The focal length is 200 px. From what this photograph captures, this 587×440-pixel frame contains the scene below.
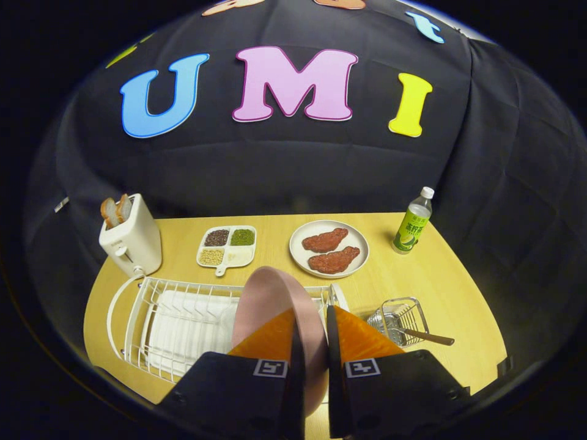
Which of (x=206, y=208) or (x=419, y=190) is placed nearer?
(x=206, y=208)

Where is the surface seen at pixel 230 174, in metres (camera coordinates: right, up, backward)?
(-0.195, 0.158, -0.575)

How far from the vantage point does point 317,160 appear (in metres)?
0.591

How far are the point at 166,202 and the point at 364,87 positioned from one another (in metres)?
0.757

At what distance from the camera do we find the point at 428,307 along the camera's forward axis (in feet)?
1.087

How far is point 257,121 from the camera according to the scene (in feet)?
1.581

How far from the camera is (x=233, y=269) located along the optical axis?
438 mm

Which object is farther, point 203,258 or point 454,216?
point 454,216

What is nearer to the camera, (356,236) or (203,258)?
(203,258)

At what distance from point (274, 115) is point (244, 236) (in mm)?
387

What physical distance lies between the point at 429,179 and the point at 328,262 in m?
0.660

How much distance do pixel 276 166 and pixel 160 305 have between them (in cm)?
53.1

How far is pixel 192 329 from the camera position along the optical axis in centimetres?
30.1

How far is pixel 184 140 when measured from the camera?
1.549ft

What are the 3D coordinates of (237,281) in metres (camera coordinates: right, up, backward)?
(-0.127, -0.152, -0.411)

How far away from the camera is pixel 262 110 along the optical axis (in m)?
0.463

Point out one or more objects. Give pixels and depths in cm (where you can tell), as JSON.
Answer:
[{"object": "dish rack", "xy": [179, 321], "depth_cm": 31.4}, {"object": "bottle", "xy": [413, 223], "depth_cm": 41.0}, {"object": "wire basket", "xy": [402, 318]}, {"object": "spoon", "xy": [426, 335], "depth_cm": 19.1}, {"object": "pink plate", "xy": [270, 293]}]

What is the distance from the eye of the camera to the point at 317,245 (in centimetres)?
48.6
